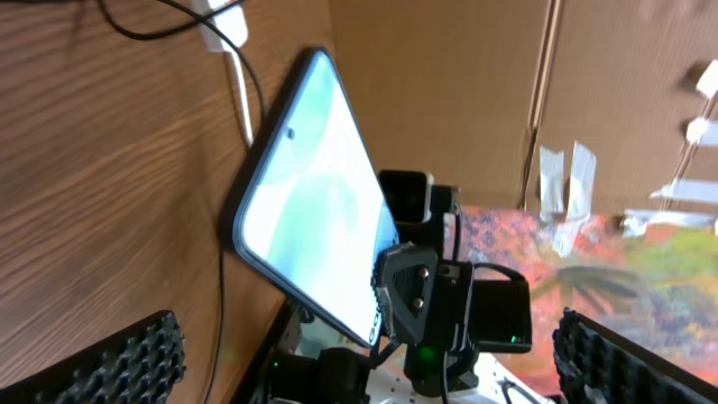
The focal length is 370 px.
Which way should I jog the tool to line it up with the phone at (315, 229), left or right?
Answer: Left
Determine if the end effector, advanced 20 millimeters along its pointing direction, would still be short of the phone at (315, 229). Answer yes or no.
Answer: Yes
